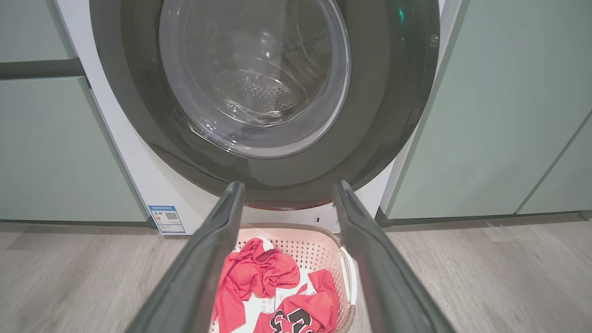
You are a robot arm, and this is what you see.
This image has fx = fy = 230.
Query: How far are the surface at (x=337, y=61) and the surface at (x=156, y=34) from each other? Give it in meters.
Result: ~0.291 metres.
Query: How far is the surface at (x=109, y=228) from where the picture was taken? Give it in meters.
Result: ~0.702 metres.
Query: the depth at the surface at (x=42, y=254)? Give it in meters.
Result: ~0.618 metres.
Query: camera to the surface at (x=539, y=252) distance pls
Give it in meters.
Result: ~0.658 metres.
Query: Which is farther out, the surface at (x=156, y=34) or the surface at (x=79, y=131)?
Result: The surface at (x=79, y=131).
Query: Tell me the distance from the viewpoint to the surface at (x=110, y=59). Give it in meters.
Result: ~0.338 metres.
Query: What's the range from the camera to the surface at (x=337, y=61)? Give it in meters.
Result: ~0.383 metres.
